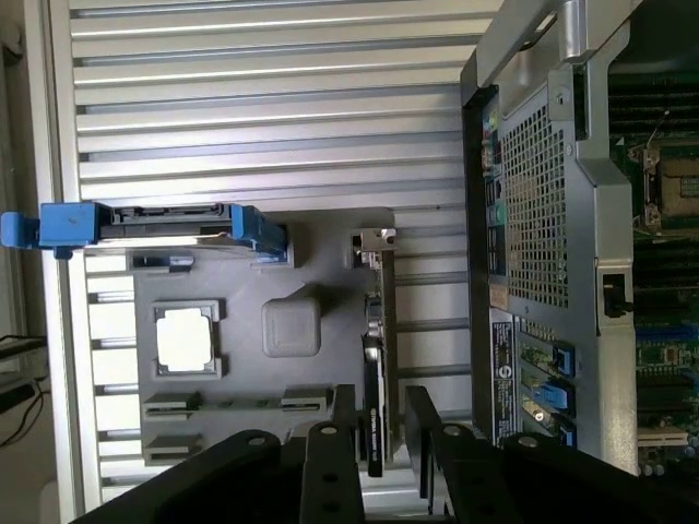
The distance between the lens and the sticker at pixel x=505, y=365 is 13.6 inches.
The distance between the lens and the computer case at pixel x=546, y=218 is 9.4 inches.
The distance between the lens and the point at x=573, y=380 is 8.4 inches.
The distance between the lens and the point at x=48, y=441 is 52.5 inches.
